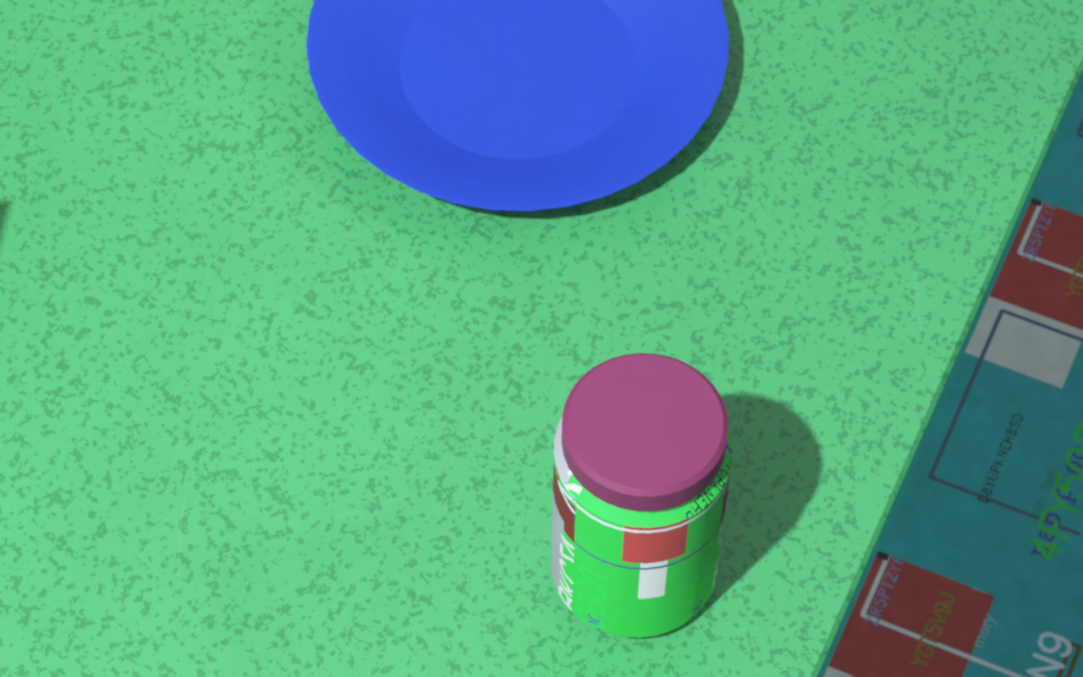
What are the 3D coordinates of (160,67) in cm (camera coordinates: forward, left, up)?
(124.0, 16.6, 11.8)

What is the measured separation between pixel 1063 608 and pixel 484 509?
95.4 cm

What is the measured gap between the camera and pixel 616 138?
121.2 cm

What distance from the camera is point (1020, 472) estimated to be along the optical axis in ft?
6.712

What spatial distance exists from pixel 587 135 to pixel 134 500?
0.830 feet

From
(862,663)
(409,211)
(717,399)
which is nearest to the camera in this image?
(717,399)

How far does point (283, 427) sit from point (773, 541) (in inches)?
7.94

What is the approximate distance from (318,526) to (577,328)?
0.138 meters

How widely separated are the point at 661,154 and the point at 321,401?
0.178m

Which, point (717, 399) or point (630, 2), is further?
point (630, 2)

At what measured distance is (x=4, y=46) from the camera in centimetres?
124.6

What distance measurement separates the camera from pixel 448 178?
119.1cm

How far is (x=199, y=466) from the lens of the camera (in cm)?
113.3

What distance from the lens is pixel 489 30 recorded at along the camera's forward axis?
1248mm

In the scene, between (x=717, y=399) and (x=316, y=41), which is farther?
(x=316, y=41)

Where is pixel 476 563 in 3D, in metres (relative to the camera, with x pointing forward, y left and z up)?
(1.111, 0.025, -0.088)

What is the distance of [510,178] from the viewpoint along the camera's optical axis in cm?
119.6

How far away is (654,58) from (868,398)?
18.7 centimetres

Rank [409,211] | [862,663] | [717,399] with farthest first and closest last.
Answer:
[862,663] → [409,211] → [717,399]

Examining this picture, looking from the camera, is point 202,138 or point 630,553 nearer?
point 630,553

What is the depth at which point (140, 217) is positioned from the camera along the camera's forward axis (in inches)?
47.15

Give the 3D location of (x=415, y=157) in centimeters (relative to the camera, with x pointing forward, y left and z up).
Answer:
(119.9, 5.3, 7.6)

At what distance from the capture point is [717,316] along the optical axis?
1.174 metres
